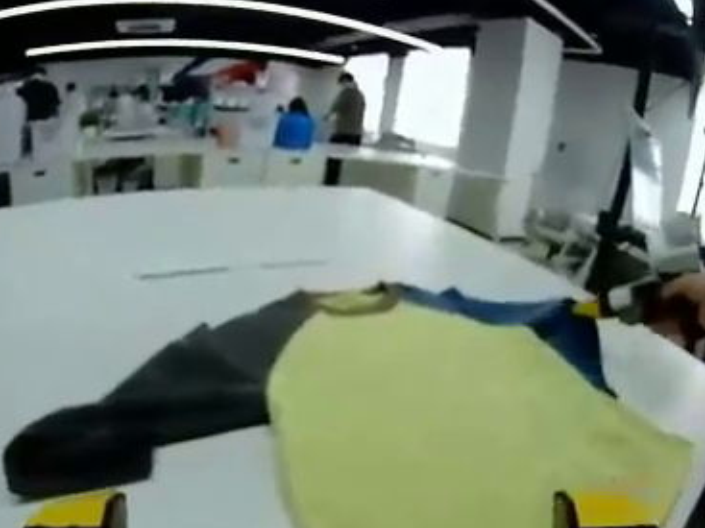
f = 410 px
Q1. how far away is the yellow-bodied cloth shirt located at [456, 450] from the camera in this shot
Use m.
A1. about 0.273m

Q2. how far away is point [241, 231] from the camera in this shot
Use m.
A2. about 0.719m

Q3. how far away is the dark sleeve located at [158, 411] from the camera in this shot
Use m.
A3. about 0.248m

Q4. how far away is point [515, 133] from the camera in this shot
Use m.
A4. about 4.100m

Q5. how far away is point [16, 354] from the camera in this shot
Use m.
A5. about 0.288m

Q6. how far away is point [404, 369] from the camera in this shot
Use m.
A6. about 0.368m

